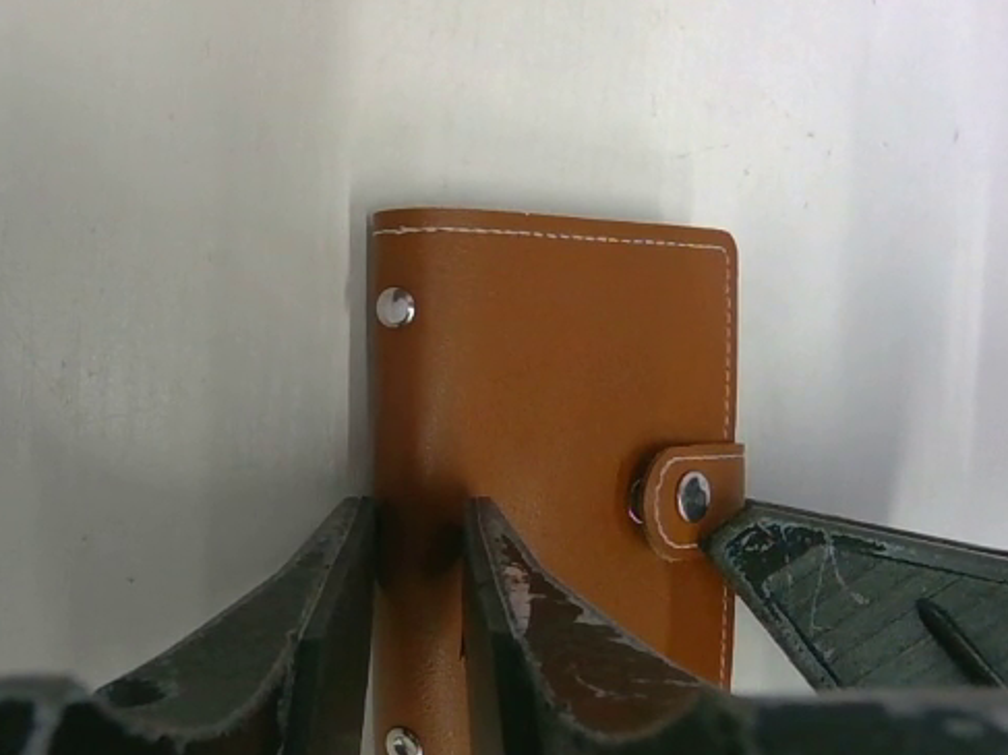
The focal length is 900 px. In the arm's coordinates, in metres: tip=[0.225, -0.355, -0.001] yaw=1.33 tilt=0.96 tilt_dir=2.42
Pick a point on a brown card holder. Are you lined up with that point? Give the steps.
Brown card holder: pixel (557, 350)
Spot straight below the gripper: (410, 517)
Error right in the picture ≈ 0.023 m
Error up in the picture ≈ 0.027 m
Picture right, in the arm's axes = (cos(yaw), sin(yaw)) = (cos(1.33), sin(1.33)) = (0.238, 0.971)
Picture up, in the arm's axes = (-sin(yaw), cos(yaw)) = (-0.971, 0.238)
Move = error right × picture right + error up × picture up = 0.023 × (0.238, 0.971) + 0.027 × (-0.971, 0.238) = (-0.021, 0.029) m
Goal = tip + move = (0.225, -0.355) + (-0.021, 0.029) = (0.204, -0.326) m
Length of the move = √((-0.021)² + 0.029²) = 0.036 m
Lined up (within 0.02 m)? 0.036 ≥ 0.02, so no
